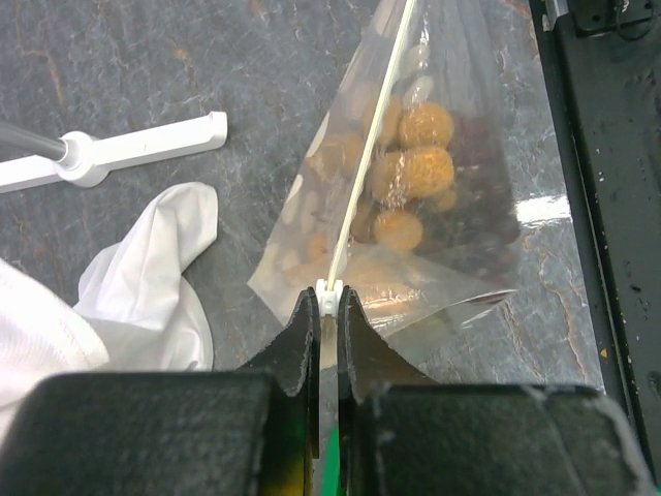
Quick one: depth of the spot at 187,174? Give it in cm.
Maybe 43.6 cm.

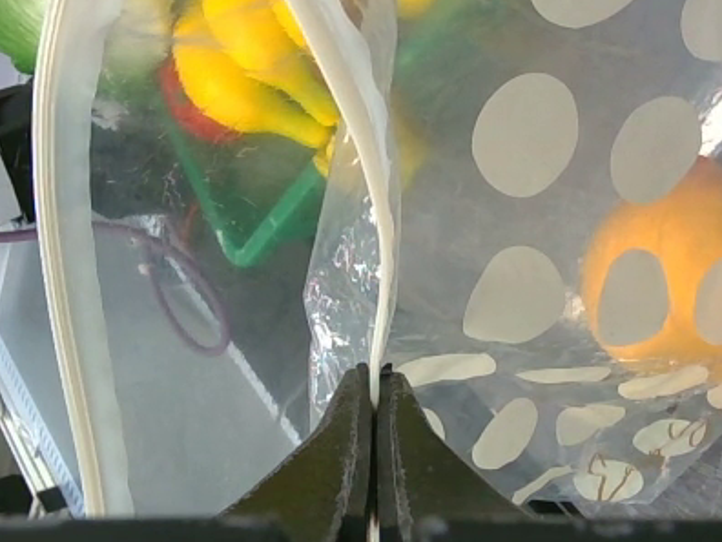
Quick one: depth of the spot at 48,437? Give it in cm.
Maybe 81.5 cm.

